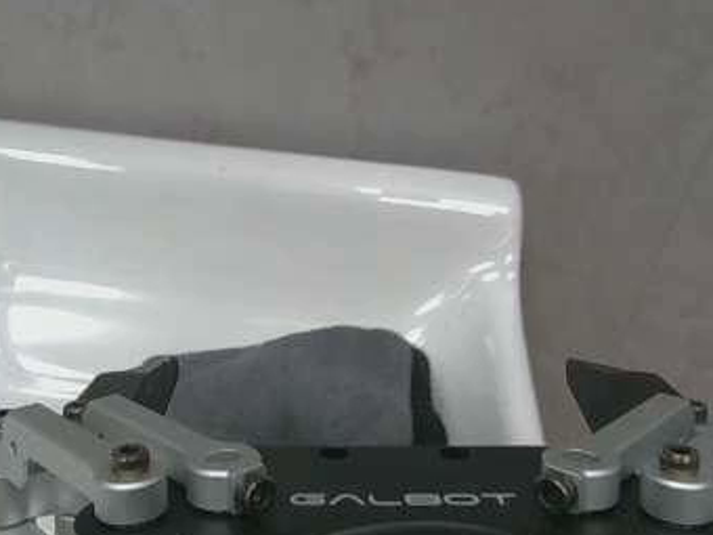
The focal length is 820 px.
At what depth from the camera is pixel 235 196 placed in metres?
0.332

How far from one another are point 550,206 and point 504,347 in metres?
0.093

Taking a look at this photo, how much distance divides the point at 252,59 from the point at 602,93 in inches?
5.77

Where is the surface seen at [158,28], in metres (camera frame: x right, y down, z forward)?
(-0.079, -0.096, 0.315)

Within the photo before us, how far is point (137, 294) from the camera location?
0.339 meters

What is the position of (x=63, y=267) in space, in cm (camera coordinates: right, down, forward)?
(-12.2, 0.0, 33.6)

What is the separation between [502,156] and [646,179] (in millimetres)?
68

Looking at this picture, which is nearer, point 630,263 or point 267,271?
point 267,271

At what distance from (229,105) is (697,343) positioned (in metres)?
0.272

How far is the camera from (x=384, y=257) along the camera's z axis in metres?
0.336

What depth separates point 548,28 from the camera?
0.318 metres

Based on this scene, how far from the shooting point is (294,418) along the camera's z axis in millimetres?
267

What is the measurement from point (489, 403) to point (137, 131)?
18.4 centimetres

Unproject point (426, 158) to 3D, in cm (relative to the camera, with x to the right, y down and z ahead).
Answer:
(3.1, -4.9, 35.8)

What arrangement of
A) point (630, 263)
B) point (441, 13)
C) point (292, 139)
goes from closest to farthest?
point (441, 13) < point (292, 139) < point (630, 263)

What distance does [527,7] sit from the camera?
312 millimetres

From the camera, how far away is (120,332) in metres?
0.333

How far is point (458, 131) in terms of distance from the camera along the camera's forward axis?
349 millimetres

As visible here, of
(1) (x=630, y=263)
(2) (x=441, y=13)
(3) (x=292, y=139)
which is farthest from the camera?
(1) (x=630, y=263)

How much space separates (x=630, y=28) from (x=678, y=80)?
0.034 m

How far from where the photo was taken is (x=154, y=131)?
34.6 cm

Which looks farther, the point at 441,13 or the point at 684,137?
the point at 684,137
